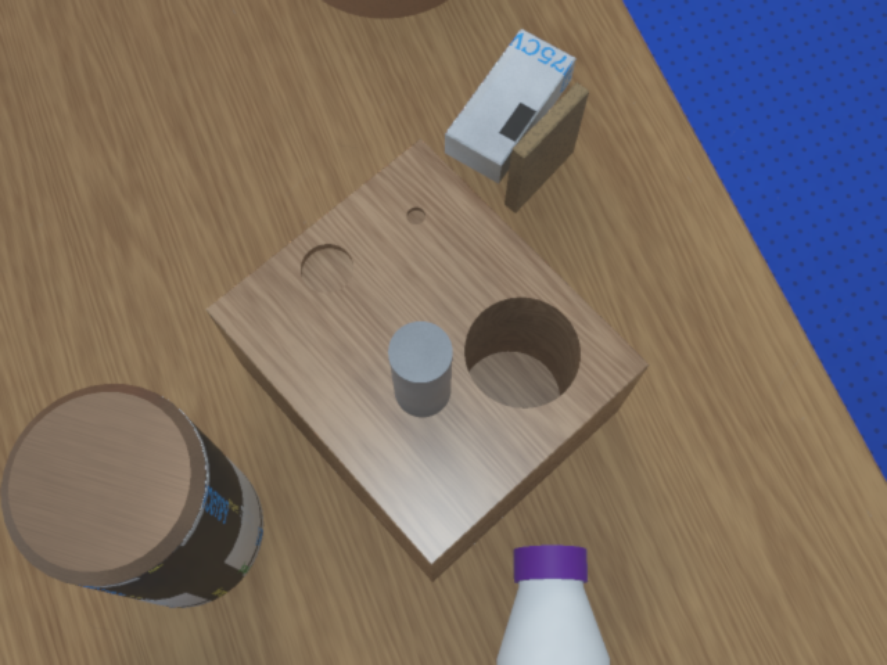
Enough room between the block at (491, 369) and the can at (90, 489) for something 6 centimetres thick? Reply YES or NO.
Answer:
NO
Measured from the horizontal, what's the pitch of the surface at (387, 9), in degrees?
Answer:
90
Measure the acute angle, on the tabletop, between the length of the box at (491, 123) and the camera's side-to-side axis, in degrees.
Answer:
57
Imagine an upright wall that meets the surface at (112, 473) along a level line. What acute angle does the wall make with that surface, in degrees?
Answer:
90
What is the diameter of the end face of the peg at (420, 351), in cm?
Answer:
2
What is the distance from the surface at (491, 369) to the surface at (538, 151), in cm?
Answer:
10
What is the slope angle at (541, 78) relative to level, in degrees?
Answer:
0
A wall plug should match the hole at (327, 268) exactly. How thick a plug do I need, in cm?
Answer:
2
